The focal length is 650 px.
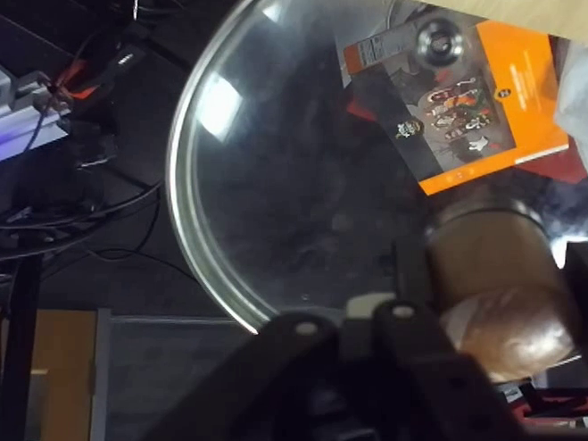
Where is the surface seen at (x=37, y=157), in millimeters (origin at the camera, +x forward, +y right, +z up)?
(713, -260, 65)

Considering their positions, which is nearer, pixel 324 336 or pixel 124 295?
pixel 324 336

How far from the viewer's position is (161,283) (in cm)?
251.0

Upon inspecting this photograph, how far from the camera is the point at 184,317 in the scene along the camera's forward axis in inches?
109.22

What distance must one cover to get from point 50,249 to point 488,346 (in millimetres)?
737

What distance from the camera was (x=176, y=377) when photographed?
8.888ft

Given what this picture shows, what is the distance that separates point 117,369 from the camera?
2677 mm

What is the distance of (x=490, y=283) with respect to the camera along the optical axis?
15.0 cm

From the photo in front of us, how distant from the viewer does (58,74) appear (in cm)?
62.0

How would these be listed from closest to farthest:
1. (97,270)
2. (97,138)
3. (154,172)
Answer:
(97,138)
(154,172)
(97,270)

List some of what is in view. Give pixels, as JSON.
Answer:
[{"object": "lid glass", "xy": [284, 147]}]

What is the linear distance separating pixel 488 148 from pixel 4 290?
33.76 inches

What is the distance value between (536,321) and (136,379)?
267.5cm

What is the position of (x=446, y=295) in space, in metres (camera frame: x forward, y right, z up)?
(0.156, 0.037, -0.018)

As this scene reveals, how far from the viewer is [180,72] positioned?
0.648 metres

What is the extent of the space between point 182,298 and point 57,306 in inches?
17.62

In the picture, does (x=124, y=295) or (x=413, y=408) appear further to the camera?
(x=124, y=295)

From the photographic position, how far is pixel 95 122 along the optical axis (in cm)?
69.3
